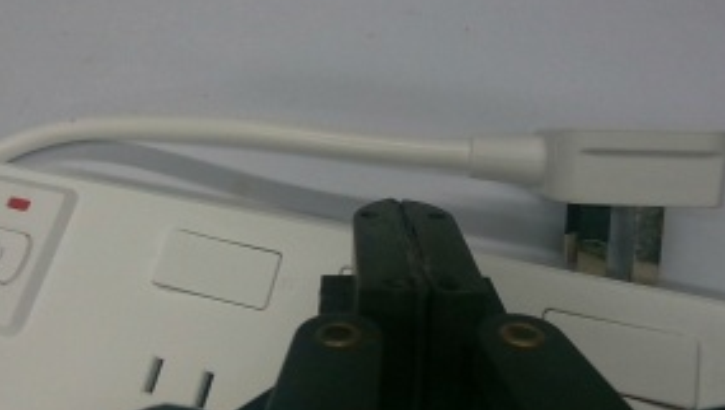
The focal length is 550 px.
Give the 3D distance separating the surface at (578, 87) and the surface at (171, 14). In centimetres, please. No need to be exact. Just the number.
14
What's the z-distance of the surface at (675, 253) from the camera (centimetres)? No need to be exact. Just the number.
14
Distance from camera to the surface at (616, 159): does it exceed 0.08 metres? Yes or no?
yes
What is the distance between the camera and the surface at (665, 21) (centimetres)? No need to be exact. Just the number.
16
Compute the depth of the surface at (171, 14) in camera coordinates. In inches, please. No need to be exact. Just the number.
8
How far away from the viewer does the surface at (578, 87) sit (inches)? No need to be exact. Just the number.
6
